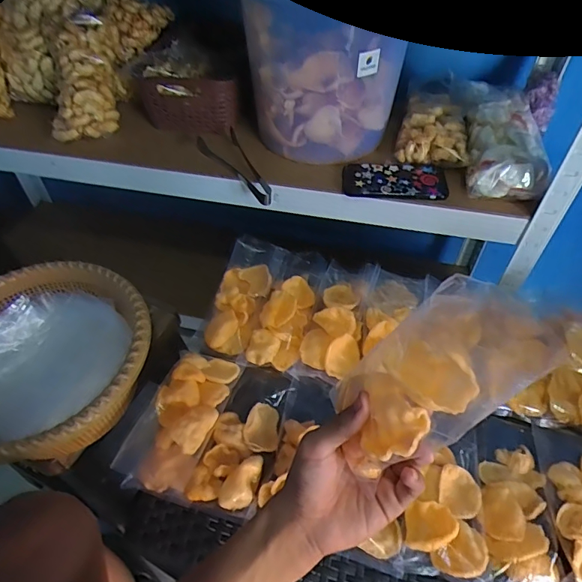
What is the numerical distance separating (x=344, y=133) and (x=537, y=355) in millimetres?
405

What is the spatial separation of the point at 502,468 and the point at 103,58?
2.701 ft

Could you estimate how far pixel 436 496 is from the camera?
0.502m

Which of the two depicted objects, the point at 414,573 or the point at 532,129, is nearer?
the point at 414,573

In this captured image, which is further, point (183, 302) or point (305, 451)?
point (183, 302)

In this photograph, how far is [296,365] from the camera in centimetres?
59.9

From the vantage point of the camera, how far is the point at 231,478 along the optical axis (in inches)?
19.97

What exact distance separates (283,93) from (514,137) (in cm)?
32.8

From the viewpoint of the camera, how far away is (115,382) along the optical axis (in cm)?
47.6

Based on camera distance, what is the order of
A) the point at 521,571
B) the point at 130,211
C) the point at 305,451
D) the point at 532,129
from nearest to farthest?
the point at 305,451 → the point at 521,571 → the point at 532,129 → the point at 130,211

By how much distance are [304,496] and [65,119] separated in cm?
65.9

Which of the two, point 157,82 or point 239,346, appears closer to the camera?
point 239,346

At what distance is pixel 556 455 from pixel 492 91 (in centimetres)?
54.9

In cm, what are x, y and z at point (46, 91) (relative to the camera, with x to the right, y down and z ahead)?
(-41.1, -33.5, 73.6)

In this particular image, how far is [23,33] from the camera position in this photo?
2.301ft

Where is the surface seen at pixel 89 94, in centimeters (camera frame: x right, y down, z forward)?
(-31.2, -30.5, 68.0)

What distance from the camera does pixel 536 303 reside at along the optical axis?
3.688ft

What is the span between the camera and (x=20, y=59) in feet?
2.327

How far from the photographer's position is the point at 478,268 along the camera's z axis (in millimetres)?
986

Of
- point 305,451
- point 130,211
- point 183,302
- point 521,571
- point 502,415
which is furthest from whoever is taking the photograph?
point 183,302

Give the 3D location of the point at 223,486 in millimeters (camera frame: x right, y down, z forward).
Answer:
(-77, 223, 499)

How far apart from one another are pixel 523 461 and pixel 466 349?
14.9 centimetres

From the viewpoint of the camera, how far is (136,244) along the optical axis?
110.3 centimetres
